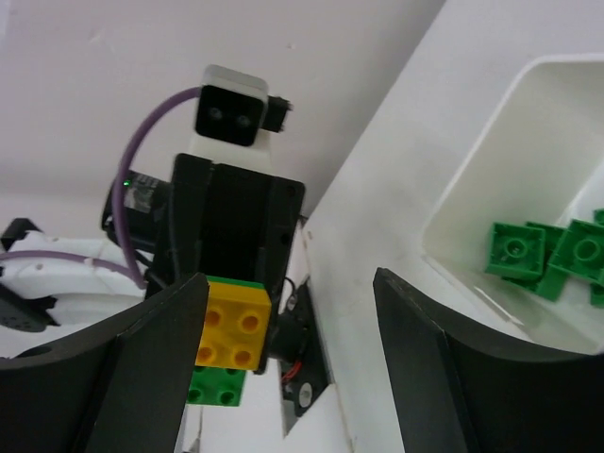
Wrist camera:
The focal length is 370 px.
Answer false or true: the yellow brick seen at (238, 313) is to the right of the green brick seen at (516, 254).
false

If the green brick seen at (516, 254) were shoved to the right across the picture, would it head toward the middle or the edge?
the edge

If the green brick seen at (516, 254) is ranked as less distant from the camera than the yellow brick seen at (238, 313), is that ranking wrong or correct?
wrong

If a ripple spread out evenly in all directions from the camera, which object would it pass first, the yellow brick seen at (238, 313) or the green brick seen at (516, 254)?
the yellow brick

